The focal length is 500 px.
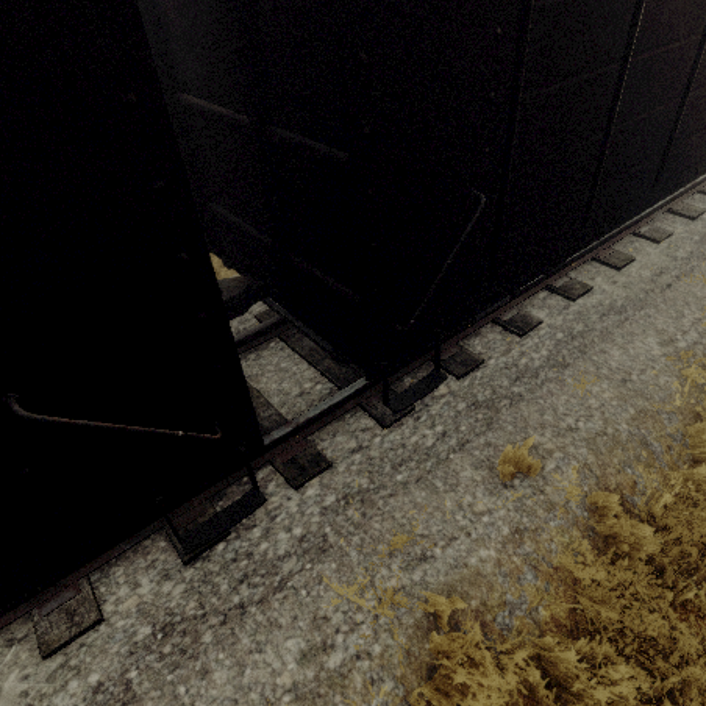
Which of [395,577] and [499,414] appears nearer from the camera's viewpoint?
[395,577]

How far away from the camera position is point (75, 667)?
11.3 feet

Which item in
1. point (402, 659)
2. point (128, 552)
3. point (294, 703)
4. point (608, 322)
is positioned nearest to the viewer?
point (294, 703)

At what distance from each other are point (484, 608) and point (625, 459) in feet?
6.71

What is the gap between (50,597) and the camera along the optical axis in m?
3.74

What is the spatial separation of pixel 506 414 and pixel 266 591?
2812 millimetres

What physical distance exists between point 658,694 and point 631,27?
4793 mm

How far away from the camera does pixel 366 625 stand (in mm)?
3628

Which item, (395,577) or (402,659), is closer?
(402,659)

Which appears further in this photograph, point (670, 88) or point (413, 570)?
point (670, 88)

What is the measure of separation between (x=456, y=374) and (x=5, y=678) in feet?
14.4

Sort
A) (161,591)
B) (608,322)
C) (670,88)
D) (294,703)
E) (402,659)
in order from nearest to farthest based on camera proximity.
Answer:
(294,703) < (402,659) < (161,591) < (670,88) < (608,322)

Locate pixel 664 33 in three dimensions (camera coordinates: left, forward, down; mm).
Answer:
(-2505, 3991, -2557)

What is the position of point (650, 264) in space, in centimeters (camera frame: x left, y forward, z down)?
(-404, 673, -118)

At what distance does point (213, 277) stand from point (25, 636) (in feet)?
10.3

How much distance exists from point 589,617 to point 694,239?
586 cm

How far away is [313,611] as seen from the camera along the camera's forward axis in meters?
3.73

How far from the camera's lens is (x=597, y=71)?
3.66 m

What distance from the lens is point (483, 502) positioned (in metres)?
4.32

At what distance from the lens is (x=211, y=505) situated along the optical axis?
426 centimetres

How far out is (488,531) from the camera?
4.12 meters

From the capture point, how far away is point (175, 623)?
364cm

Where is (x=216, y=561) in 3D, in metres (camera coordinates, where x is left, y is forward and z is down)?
(1.07, 3.93, 1.64)
